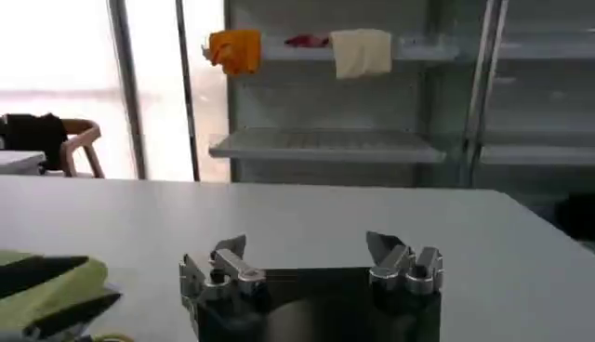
What's the z-distance of the surface at (x=511, y=217) from the camera?
Answer: Approximately 0.50 metres
I'm trying to tell which is farther from the camera, the surface at (x=316, y=118) or the surface at (x=516, y=209).
Answer: The surface at (x=316, y=118)
Estimate depth: the surface at (x=228, y=164).
Answer: Approximately 1.77 metres
Can you measure the surface at (x=511, y=217) to the surface at (x=155, y=151)?
Answer: Approximately 1.90 metres
Quick one: the surface at (x=242, y=36) or the surface at (x=384, y=89), which is farther out from the camera?
Answer: The surface at (x=384, y=89)
Quick one: depth of the surface at (x=155, y=151)?
Answer: Approximately 1.91 metres
The surface at (x=242, y=36) and the surface at (x=228, y=164): distance?
Answer: Approximately 0.84 metres
